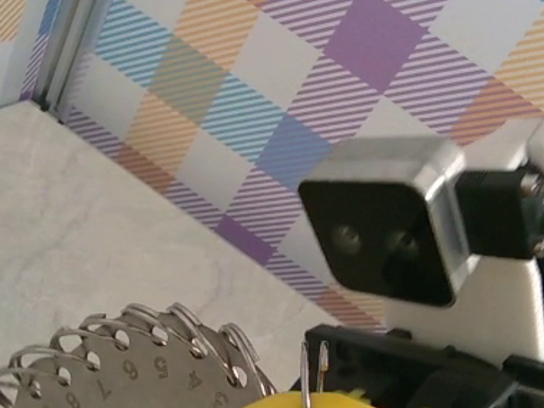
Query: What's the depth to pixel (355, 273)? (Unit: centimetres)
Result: That's 16.6 centimetres.
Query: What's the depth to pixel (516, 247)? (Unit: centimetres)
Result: That's 14.1 centimetres.
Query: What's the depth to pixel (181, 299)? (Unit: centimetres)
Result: That's 61.0 centimetres.
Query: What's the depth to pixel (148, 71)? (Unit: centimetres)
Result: That's 75.5 centimetres.
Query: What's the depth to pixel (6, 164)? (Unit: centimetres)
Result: That's 64.0 centimetres.
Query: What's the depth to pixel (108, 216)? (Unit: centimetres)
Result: That's 65.6 centimetres.
